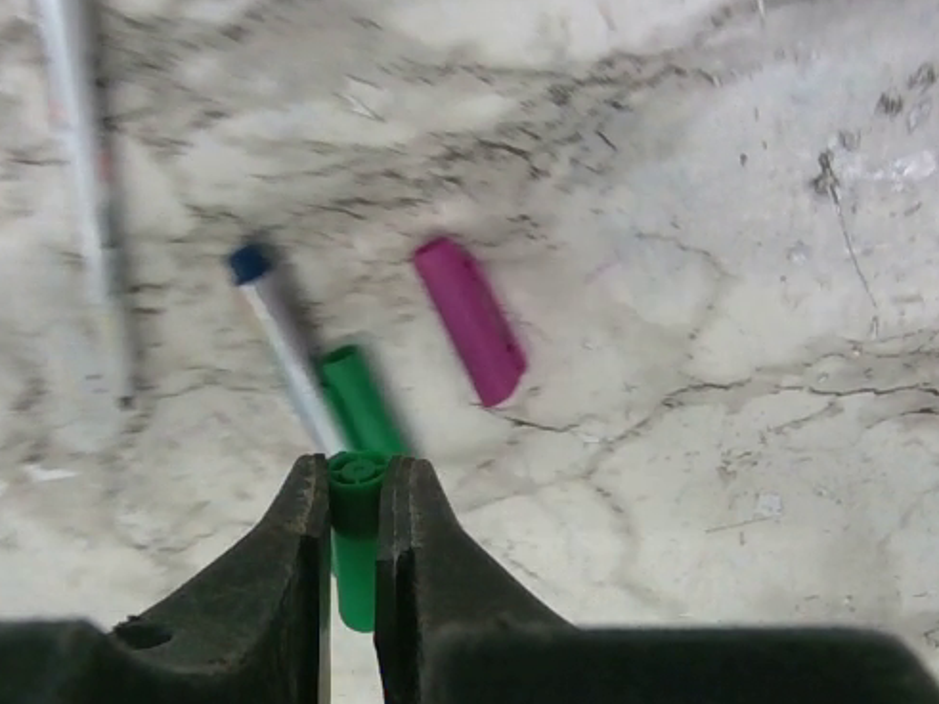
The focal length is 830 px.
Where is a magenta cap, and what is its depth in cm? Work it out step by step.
Position in the image: (448, 266)
Edges: (434, 240), (510, 392)
Size in pixels = sqrt((510 - 434)**2 + (392 - 240)**2) = 170 px
True size ~ 4.1 cm
Depth = focal length * true size / size in pixels = 830 * 4.1 / 170 = 20.0 cm
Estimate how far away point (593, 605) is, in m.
0.237
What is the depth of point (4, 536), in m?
0.277
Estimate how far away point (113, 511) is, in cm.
26.1
